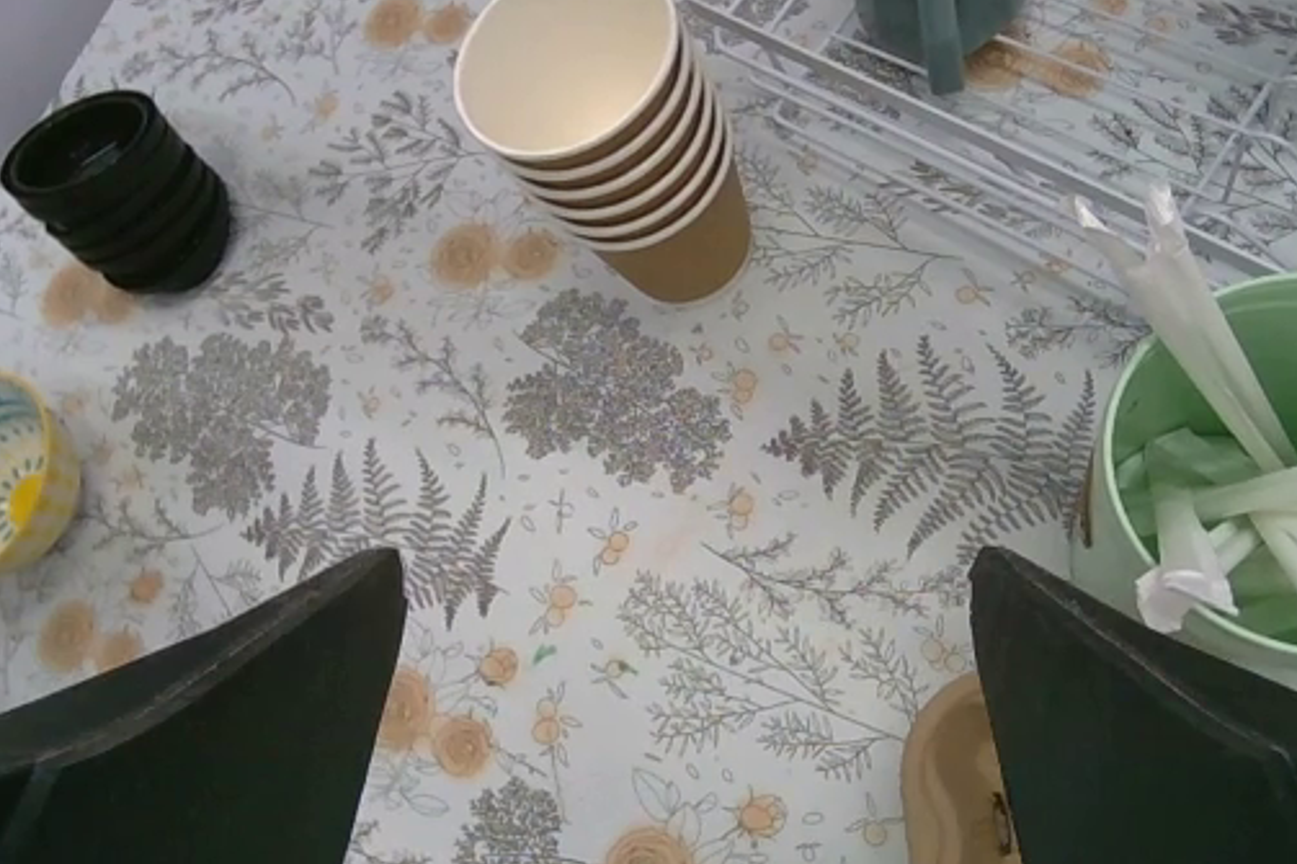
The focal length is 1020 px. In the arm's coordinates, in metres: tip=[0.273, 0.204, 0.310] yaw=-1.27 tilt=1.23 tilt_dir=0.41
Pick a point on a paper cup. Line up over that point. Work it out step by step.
Paper cup: pixel (568, 58)
Where the gripper would land: (905, 720)
Error right in the image ≈ -0.093 m
Error up in the image ≈ 0.234 m
Image right, in the arm's axes = (cos(yaw), sin(yaw)) = (cos(-1.27), sin(-1.27)) = (0.296, -0.955)
Image up, in the arm's axes = (-sin(yaw), cos(yaw)) = (0.955, 0.296)
Move = error right × image right + error up × image up = -0.093 × (0.296, -0.955) + 0.234 × (0.955, 0.296) = (0.196, 0.158) m
Target = tip + move = (0.273, 0.204) + (0.196, 0.158) = (0.469, 0.362) m
Distance to move = √(0.196² + 0.158²) = 0.252 m
Lined up before moving (within 0.02 m)? 0.252 ≥ 0.02, so no
